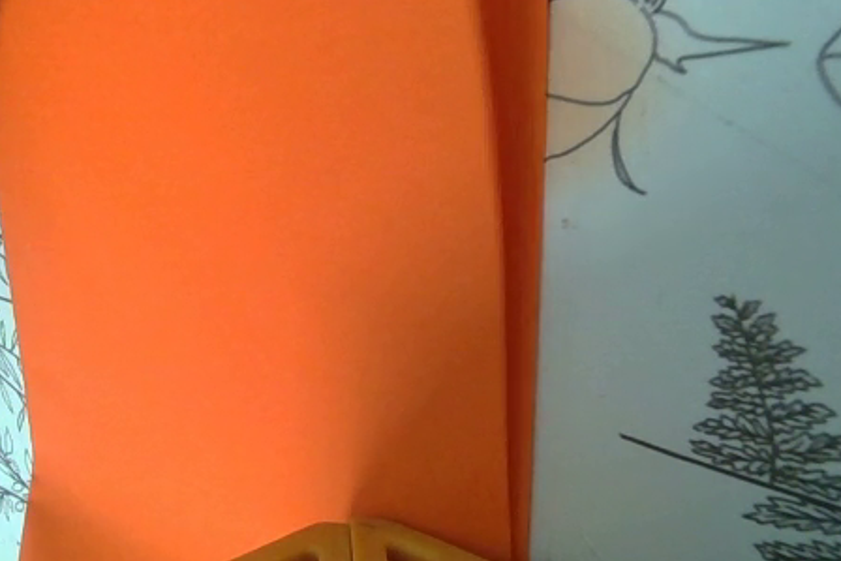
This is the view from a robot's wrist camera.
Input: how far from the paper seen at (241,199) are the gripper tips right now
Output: Approx. 2 in.
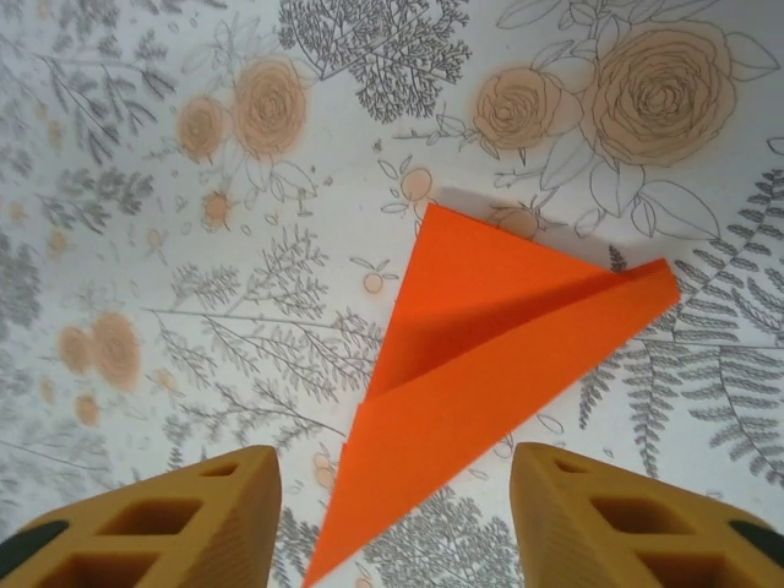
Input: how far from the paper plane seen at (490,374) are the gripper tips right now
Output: Approx. 3 in.
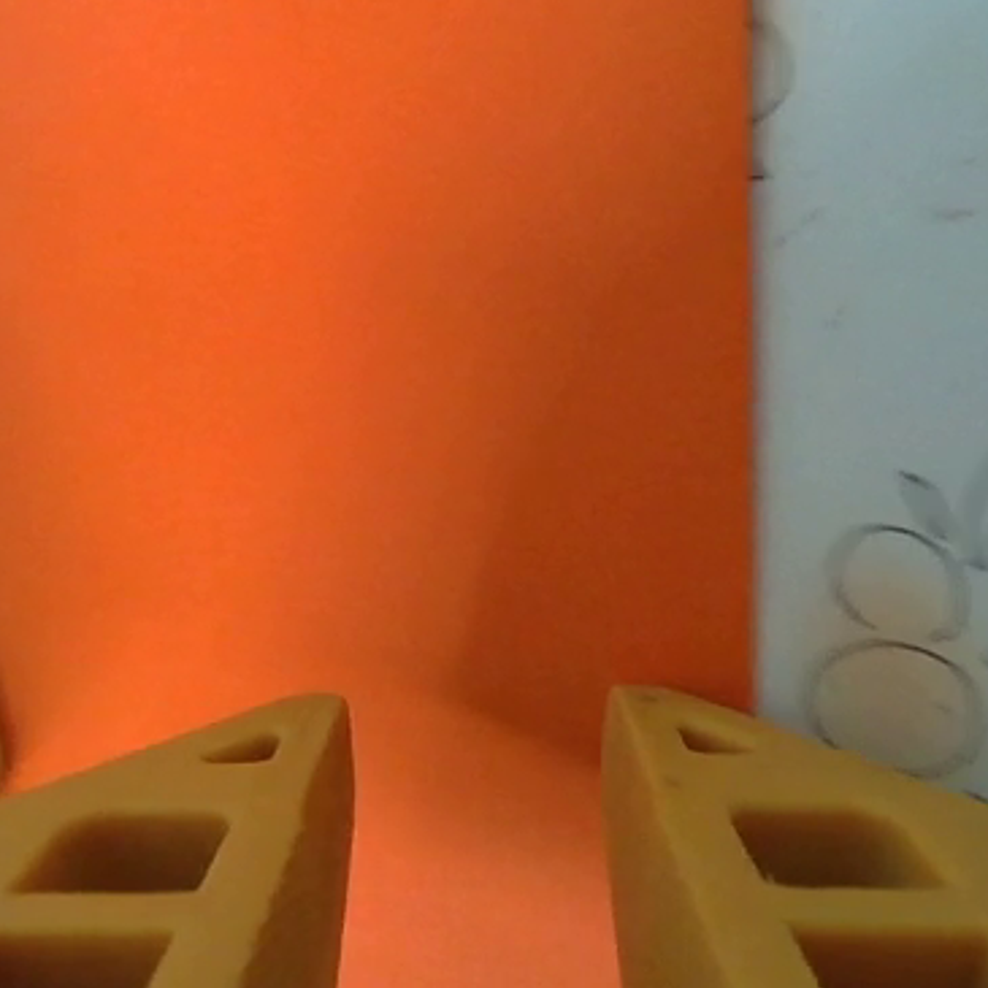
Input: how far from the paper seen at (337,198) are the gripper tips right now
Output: Approx. 2 in.
